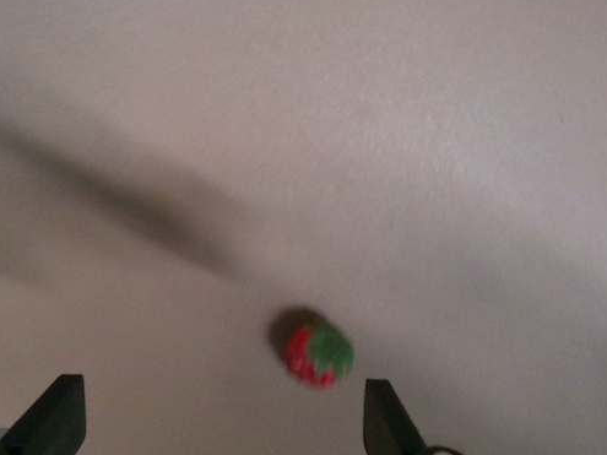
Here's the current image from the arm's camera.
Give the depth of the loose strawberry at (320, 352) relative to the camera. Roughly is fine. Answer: 22 centimeters
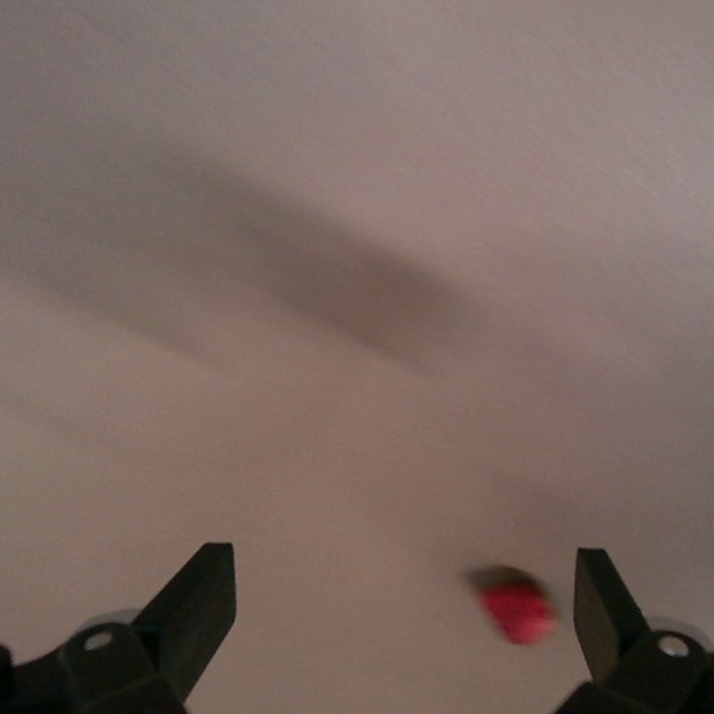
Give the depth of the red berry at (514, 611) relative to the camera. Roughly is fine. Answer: 30 centimeters
